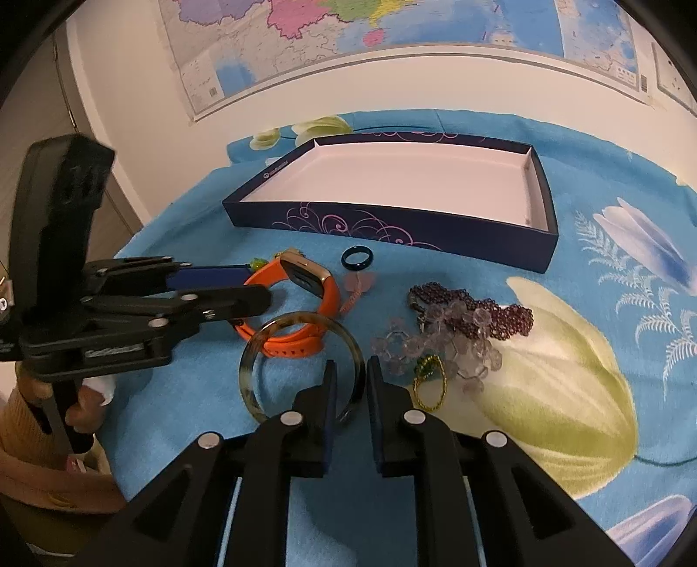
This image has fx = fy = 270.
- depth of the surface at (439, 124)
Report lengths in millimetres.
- The surface at (439, 124) sits about 307 millimetres away.
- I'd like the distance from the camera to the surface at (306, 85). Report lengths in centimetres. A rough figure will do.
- The surface at (306, 85) sits about 35 centimetres away.
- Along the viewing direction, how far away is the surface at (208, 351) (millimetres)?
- I'd estimate 160 millimetres.
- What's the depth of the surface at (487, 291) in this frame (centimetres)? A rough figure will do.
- Maybe 14 centimetres.
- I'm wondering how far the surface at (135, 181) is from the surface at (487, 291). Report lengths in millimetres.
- Straight line: 1376 millimetres.
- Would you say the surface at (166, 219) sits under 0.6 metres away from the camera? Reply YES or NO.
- YES.
